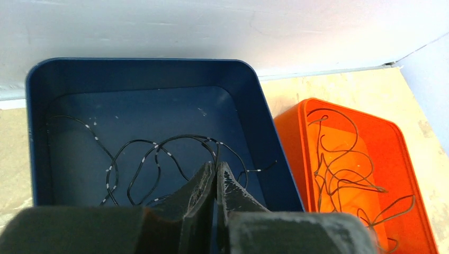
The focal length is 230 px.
**Fingertips: closer than 11 inches to the navy tray seen at (147, 99)?**
yes

**how far is the hand from the orange tray seen at (380, 142) at the finger tips**
12.1 inches.

